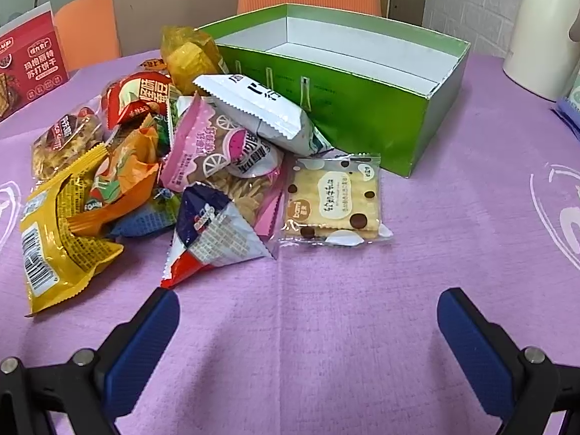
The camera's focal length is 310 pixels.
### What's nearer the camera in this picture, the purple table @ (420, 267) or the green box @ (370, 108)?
purple table

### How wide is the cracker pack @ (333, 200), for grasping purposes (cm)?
5.6

